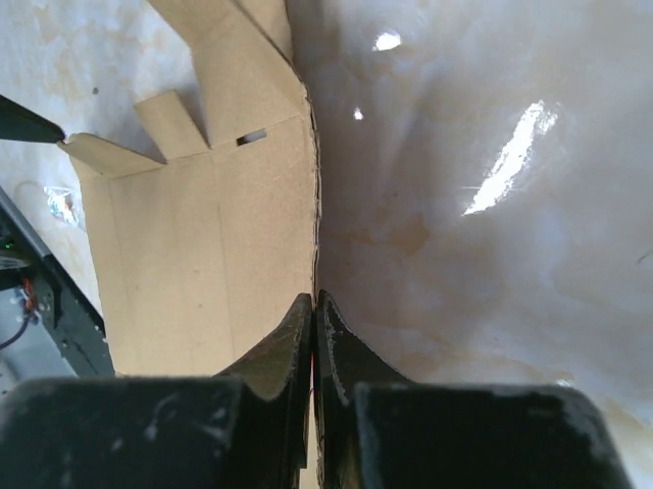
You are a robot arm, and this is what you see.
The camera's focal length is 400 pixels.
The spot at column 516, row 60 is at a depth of 130 millimetres.
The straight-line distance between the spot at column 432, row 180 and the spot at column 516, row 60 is 50 millimetres.
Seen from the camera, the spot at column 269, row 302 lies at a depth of 227 millimetres.
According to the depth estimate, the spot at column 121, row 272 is 341 millimetres from the camera.
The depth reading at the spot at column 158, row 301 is 315 millimetres.
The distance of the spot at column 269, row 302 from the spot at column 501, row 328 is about 123 millimetres.
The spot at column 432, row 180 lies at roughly 159 millimetres from the camera.
